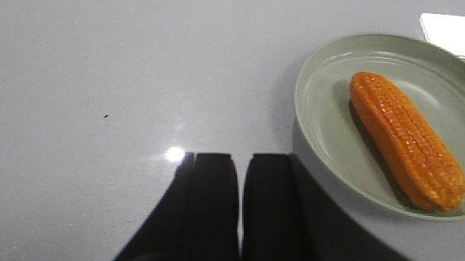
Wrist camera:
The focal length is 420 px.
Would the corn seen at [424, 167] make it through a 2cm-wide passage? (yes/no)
No.
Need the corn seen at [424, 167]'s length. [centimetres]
~13.4cm.
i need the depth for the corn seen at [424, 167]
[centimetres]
~31.8cm.
